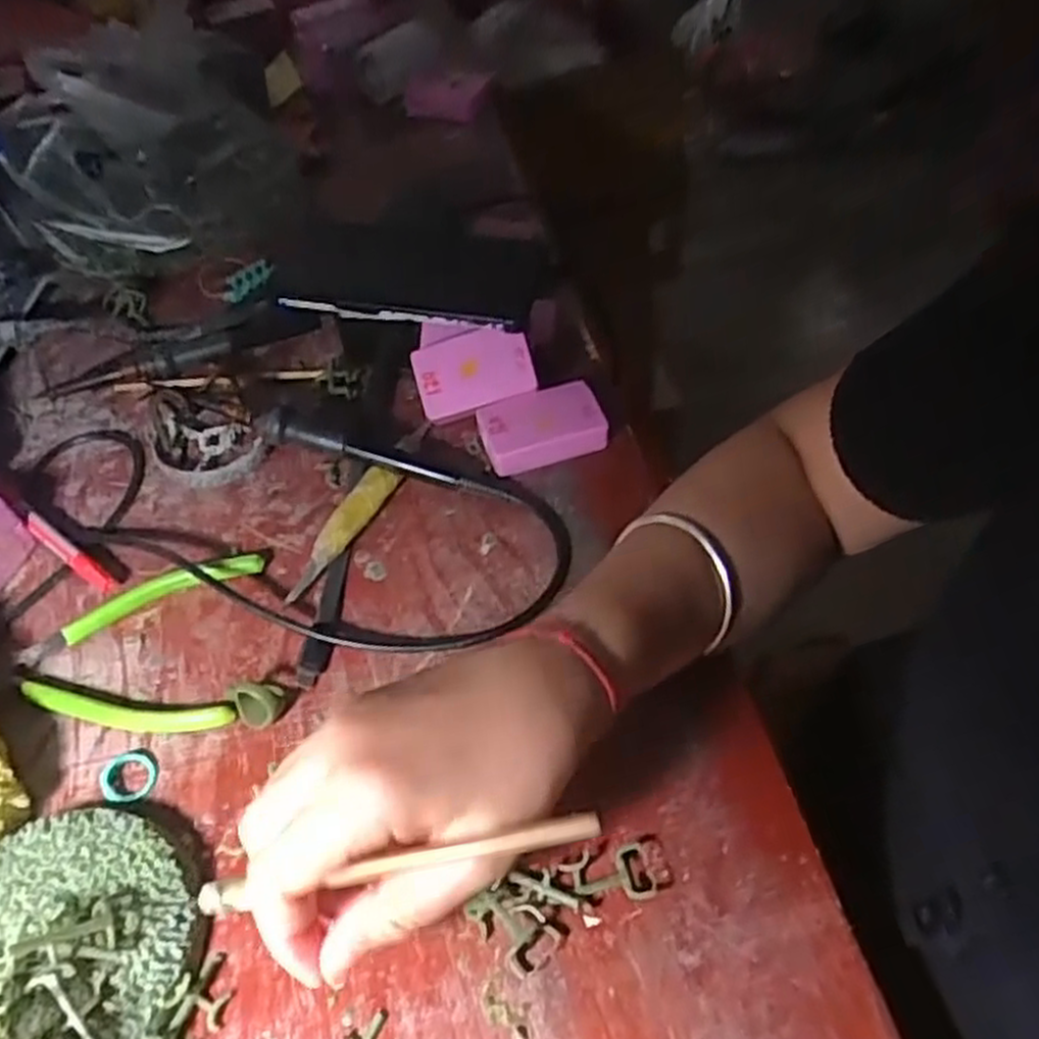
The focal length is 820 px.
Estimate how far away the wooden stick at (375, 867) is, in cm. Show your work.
Edge pixels: (198, 902), (600, 826)
Real size ≈ 13.1 cm
Apparent size = √((600 − 198)² + (902 − 826)²) = 409 px
Depth = focal length × real size / apparent size = 820 × 13.1 / 409 = 26.3 cm
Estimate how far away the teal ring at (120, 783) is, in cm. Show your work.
Edge pixels: (98, 776), (159, 776)
Real size ≈ 2.7 cm
Apparent size = 159 − 98 = 61 px
Depth = focal length × real size / apparent size = 820 × 2.7 / 61 = 36.3 cm
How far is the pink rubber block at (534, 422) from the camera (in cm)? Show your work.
Edge pixels: (483, 445), (602, 410)
Real size ≈ 7.2 cm
Apparent size = √((602 − 483)² + (445 − 410)²) = 124 px
Depth = focal length × real size / apparent size = 820 × 7.2 / 124 = 47.6 cm
